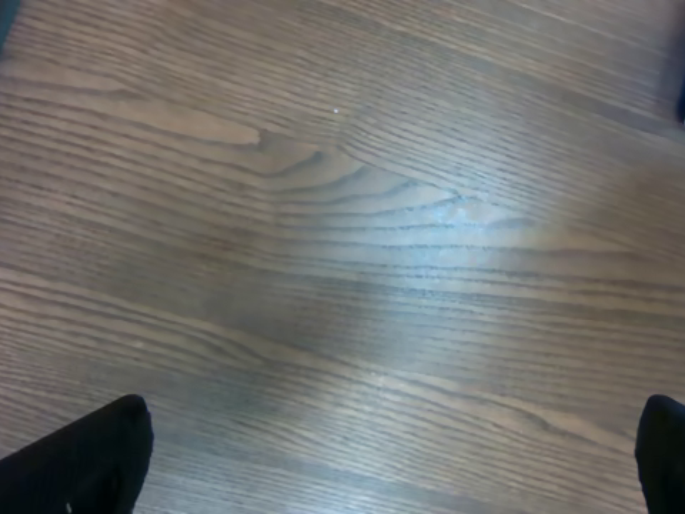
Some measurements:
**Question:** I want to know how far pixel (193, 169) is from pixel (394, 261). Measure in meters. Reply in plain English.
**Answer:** 0.14 m or so.

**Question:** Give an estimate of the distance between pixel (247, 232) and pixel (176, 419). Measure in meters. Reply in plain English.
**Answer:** That's roughly 0.12 m.

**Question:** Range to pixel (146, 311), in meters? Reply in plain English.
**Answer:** About 0.29 m.

